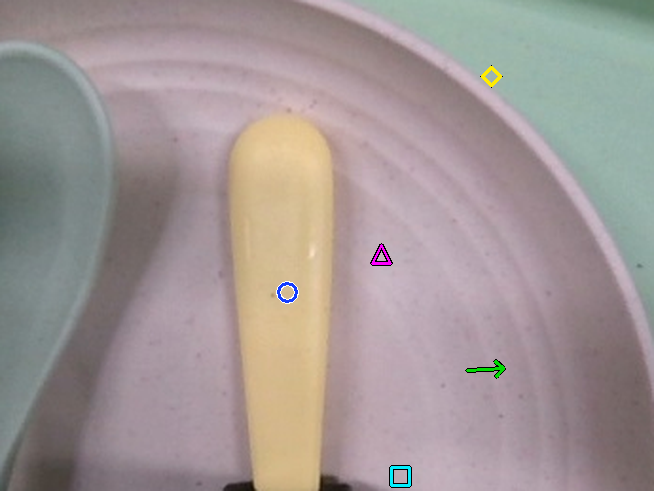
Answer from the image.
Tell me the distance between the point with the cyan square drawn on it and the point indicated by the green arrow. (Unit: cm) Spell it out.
Three centimetres.
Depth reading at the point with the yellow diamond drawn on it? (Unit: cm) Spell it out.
Sixteen centimetres.
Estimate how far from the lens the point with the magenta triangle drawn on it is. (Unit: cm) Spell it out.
Sixteen centimetres.
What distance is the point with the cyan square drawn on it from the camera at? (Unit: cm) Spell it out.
Sixteen centimetres.
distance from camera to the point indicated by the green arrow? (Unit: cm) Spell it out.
Sixteen centimetres.
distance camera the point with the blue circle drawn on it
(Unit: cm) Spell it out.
Fifteen centimetres.
